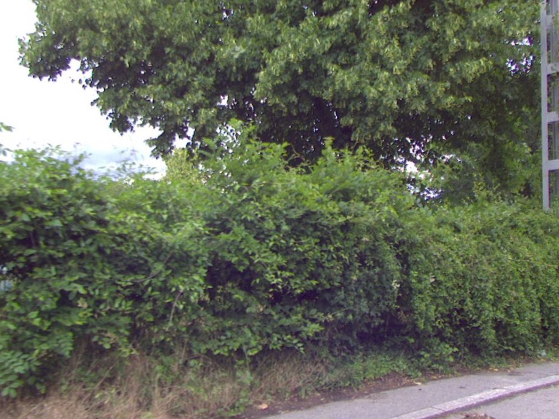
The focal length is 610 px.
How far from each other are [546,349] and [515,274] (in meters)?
1.33

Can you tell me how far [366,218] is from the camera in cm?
603

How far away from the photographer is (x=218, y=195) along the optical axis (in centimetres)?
522

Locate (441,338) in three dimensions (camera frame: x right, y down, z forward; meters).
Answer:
(1.81, 1.40, 6.99)

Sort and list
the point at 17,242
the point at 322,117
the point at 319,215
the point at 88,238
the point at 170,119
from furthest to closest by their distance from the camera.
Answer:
the point at 322,117
the point at 170,119
the point at 319,215
the point at 88,238
the point at 17,242

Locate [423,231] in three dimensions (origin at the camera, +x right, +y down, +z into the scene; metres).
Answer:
(1.55, 0.24, 6.78)

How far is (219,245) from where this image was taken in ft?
17.0

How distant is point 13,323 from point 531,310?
19.2 feet

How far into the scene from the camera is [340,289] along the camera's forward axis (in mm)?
5832

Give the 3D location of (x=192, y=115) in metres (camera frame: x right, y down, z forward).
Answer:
(-1.36, -1.39, 9.47)

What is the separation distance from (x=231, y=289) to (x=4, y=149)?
2.21m

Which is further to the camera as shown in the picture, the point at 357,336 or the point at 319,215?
the point at 357,336

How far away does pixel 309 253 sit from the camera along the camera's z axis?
554 cm

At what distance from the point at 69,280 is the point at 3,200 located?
0.69 m

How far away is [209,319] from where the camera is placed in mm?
5096

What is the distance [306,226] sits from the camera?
5.57 m

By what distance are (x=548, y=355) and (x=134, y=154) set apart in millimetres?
5891

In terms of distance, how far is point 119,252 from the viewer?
4.59 meters

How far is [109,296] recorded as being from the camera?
4397 millimetres

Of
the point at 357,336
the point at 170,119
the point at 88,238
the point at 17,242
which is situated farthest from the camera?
the point at 170,119

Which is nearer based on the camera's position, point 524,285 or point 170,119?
point 524,285

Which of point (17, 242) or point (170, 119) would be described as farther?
point (170, 119)

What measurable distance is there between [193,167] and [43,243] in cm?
180
